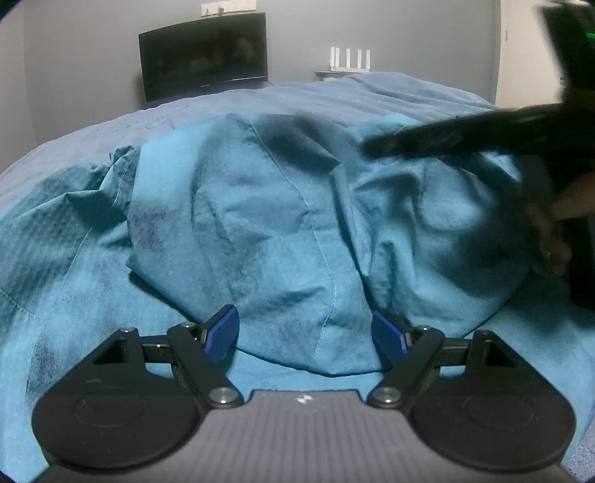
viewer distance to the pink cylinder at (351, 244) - Not visible.
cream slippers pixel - Cream slippers not found.
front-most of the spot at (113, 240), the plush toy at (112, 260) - Not in view.
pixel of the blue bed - (335, 100)
